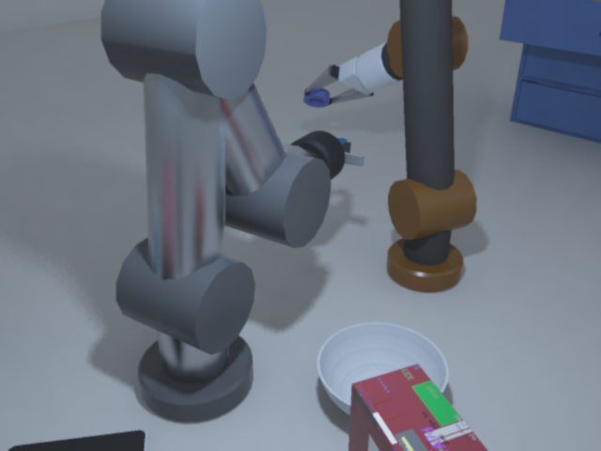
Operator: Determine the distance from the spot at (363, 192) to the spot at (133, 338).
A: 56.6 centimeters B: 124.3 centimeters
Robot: A
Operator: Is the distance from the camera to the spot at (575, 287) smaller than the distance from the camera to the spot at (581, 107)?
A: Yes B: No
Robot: A
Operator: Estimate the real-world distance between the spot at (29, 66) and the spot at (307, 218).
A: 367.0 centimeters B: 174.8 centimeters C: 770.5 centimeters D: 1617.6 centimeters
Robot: B
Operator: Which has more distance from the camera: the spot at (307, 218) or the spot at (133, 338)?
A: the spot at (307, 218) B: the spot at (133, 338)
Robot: B
